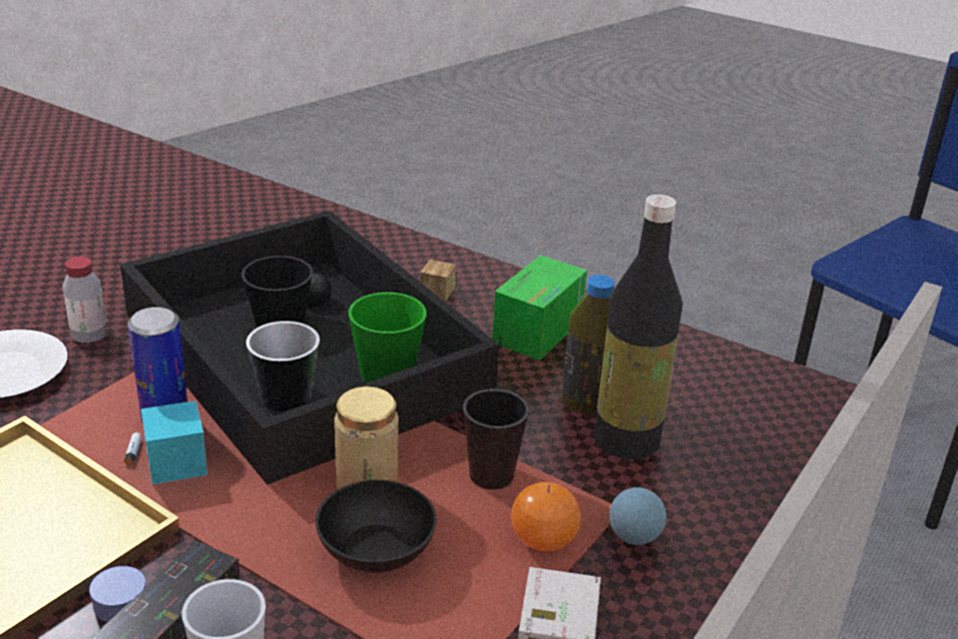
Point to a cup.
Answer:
(277, 279)

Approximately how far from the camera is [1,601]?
3.457 ft

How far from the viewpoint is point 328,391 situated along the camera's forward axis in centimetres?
135.1

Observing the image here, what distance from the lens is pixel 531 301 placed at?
1409 millimetres

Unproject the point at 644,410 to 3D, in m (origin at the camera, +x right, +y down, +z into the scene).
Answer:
(0.179, 0.099, 1.243)

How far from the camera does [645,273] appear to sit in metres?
1.175

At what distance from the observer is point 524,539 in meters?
1.123

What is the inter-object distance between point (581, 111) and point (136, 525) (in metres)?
3.453

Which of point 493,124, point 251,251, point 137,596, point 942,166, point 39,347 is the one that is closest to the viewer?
point 137,596

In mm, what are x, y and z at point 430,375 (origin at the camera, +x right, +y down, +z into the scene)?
(-54, 63, 1279)

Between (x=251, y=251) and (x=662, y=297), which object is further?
(x=251, y=251)

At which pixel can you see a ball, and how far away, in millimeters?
(638, 516), 1127 millimeters

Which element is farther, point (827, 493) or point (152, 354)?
point (152, 354)

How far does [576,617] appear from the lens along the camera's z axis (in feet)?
3.382

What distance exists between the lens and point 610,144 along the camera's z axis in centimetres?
411.0

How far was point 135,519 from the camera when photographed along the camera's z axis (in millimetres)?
1154

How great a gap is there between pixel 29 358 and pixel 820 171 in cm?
318.2

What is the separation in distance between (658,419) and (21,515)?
673mm

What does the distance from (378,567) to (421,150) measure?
3.034m
